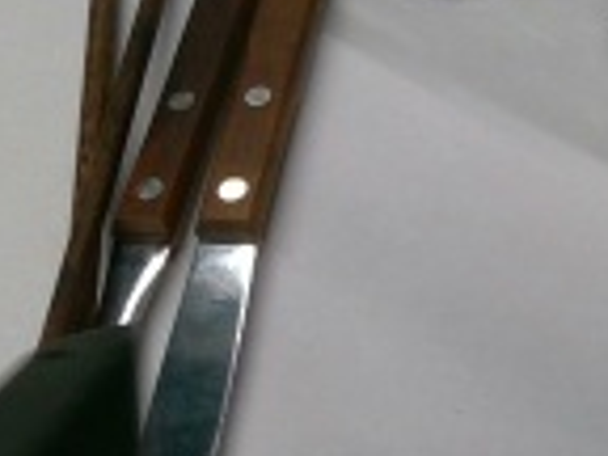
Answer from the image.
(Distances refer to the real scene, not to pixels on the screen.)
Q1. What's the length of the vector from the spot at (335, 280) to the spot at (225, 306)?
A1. roughly 2 cm

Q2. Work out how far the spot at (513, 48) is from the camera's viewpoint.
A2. roughly 22 cm

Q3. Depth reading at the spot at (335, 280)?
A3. roughly 18 cm

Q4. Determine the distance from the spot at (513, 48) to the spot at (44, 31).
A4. roughly 12 cm

